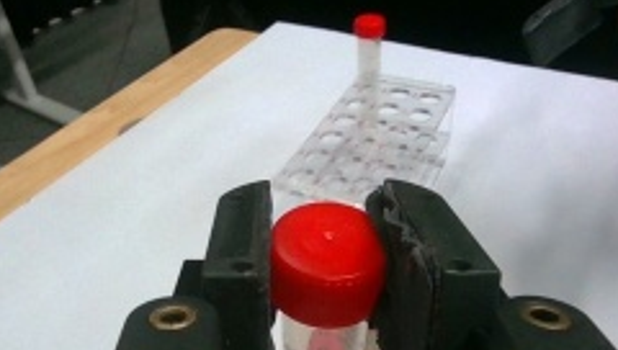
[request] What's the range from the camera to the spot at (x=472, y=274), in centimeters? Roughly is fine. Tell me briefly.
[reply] From the lens, the spot at (x=472, y=274) is about 7 cm away.
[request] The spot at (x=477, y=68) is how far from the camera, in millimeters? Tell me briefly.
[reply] The spot at (x=477, y=68) appears at a camera distance of 606 mm.
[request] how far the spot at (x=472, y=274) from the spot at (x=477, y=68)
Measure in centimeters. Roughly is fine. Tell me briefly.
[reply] The Euclidean distance from the spot at (x=472, y=274) to the spot at (x=477, y=68) measures 58 cm.
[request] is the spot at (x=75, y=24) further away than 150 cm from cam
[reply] Yes.
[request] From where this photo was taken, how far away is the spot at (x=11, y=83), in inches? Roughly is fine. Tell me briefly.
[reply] Relative to the camera, the spot at (x=11, y=83) sits at a depth of 78 in.
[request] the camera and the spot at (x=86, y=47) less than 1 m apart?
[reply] No.
